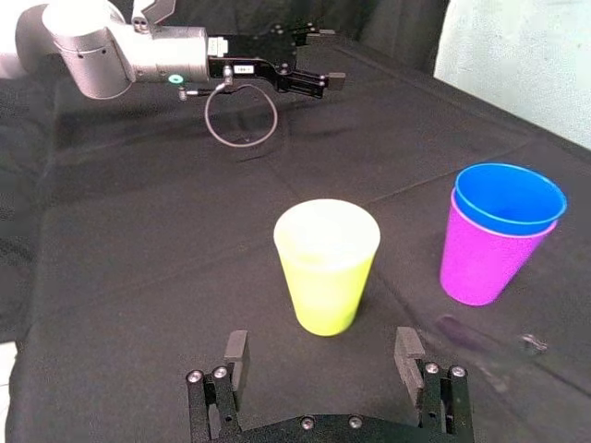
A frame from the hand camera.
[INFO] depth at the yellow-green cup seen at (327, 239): 9.9 inches.
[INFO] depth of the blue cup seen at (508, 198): 10.2 inches.
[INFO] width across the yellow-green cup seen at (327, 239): 2.2 inches.
